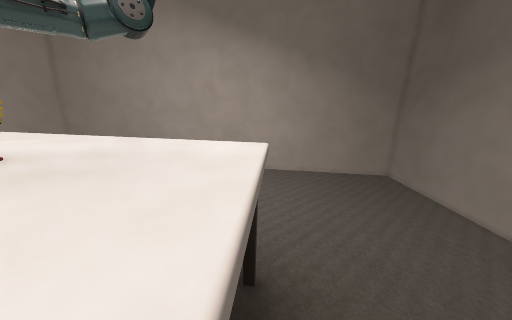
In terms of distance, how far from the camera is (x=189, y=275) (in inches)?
4.95

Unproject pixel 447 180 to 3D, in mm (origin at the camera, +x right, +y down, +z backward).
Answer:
(1909, 204, -1792)

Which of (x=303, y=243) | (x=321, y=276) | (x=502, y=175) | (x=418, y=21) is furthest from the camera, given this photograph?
(x=418, y=21)

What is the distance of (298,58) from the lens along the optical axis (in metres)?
2.518

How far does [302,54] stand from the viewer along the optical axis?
250.1 cm

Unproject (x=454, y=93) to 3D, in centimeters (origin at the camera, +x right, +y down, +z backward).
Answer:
(195.1, -65.4, -176.7)

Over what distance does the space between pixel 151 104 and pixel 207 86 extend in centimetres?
99.0

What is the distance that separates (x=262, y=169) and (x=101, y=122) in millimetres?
3817

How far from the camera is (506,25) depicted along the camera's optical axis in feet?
4.547

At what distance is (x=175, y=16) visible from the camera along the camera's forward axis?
8.431ft

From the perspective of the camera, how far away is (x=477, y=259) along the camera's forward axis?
1120 mm

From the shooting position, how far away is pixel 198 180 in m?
0.308

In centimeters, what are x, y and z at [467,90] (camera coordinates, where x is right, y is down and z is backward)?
(193.8, -63.7, -164.7)

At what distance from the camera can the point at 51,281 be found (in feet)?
0.389

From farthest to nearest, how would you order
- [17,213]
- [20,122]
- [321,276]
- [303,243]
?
[20,122] > [303,243] > [321,276] > [17,213]

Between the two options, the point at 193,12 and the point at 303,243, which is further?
the point at 193,12

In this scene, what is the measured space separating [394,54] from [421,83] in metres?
0.539

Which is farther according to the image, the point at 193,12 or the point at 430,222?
the point at 193,12

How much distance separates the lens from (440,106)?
75.23 inches

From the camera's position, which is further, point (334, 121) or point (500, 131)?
point (334, 121)

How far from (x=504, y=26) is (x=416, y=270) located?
78.33 inches

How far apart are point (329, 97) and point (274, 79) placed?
2.740 feet

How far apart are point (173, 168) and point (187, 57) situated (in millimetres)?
2905
